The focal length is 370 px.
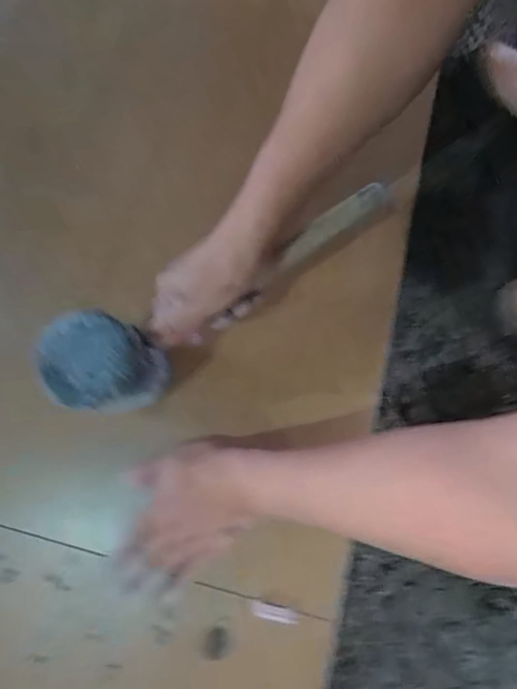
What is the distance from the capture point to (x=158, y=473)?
346 millimetres

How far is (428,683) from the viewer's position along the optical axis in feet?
1.28

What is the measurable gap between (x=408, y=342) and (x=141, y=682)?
436mm

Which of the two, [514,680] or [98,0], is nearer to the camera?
[514,680]

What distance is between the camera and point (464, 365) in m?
0.45

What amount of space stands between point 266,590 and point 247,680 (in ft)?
0.24

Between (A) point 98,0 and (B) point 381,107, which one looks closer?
(B) point 381,107

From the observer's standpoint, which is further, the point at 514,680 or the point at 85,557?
the point at 514,680

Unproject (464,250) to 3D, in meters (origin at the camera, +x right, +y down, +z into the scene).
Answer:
(0.272, -0.124, 0.484)

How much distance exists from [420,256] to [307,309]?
0.18 m

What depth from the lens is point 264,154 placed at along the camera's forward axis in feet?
0.89

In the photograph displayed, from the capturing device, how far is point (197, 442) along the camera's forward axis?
0.36 m

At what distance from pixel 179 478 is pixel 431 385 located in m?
0.31

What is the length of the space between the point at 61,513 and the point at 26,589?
0.217ft

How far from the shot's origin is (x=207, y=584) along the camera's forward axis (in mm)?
339

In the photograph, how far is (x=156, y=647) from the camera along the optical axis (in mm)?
333

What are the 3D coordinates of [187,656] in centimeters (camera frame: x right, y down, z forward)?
(-6.5, 28.3, 33.3)

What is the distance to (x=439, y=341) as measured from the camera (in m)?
0.45

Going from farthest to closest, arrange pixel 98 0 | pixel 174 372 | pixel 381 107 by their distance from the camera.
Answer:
1. pixel 98 0
2. pixel 174 372
3. pixel 381 107

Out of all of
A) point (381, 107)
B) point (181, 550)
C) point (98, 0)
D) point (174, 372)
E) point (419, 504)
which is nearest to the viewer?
point (419, 504)

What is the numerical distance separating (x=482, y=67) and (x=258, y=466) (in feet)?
1.92

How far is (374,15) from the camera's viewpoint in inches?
9.03

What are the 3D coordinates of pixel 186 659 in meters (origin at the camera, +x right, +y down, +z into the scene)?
(-0.066, 0.285, 0.333)
